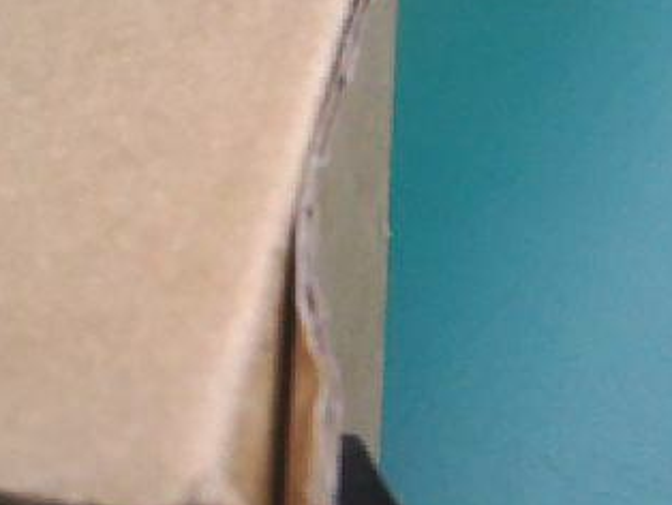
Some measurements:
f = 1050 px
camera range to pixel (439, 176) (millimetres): 335
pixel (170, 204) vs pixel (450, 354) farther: pixel (450, 354)
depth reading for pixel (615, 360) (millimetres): 294
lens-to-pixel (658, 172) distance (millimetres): 330
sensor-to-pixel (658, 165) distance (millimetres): 331
